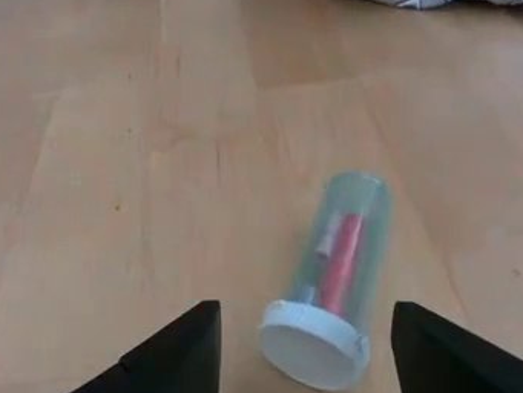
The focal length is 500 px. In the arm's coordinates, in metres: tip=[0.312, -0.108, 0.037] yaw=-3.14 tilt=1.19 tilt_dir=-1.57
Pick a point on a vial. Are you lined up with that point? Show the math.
Vial: at (316, 321)
Going straight down, the gripper lands at: (300, 353)
Gap right in the picture ~ 0.003 m
Gap up in the picture ~ 0.005 m
Picture right, in the arm's axes = (cos(yaw), sin(yaw)) = (cos(-3.14), sin(-3.14)) = (-1.000, -0.002)
Picture up, in the arm's axes = (-sin(yaw), cos(yaw)) = (0.002, -1.000)
Move = gap right * picture right + gap up * picture up = 0.003 * (-1.000, -0.002) + 0.005 * (0.002, -1.000) = (-0.003, -0.005) m
Target = tip + move = (0.312, -0.108) + (-0.003, -0.005) = (0.309, -0.113) m
Length of the move = sqrt((-0.003)**2 + (-0.005)**2) = 0.006 m
Lined up (within 0.02 m)? 0.006 < 0.02, so yes
